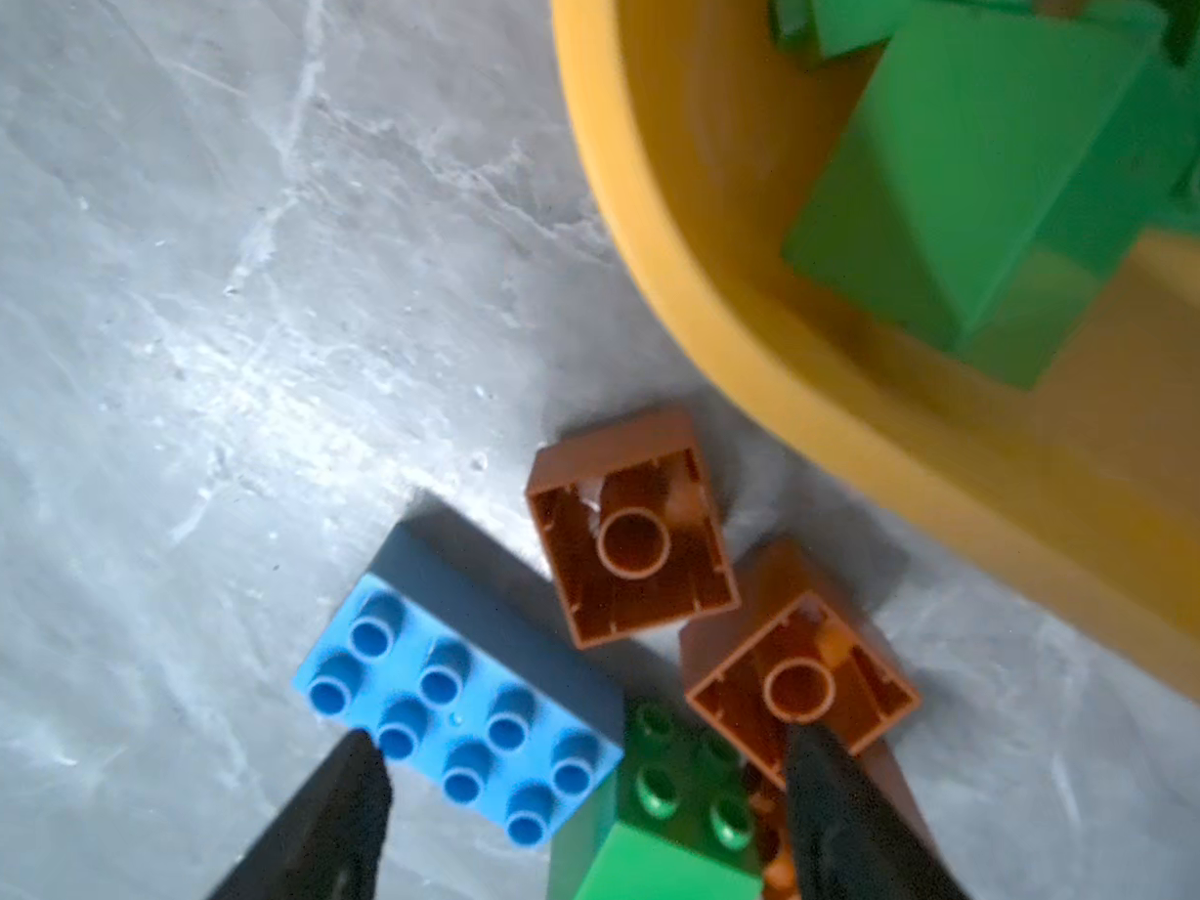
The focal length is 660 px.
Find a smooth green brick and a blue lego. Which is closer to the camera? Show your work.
Smooth green brick: at (1014, 148), depth ~ 8.0 cm
Blue lego: at (473, 697), depth ~ 13.4 cm
Depths: 8.0 < 13.4
Closer to the camera: smooth green brick
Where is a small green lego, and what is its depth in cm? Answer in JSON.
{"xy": [656, 880], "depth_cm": 12.7}
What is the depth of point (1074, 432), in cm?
12.6
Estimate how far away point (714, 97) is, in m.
0.112
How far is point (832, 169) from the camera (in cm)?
9.8
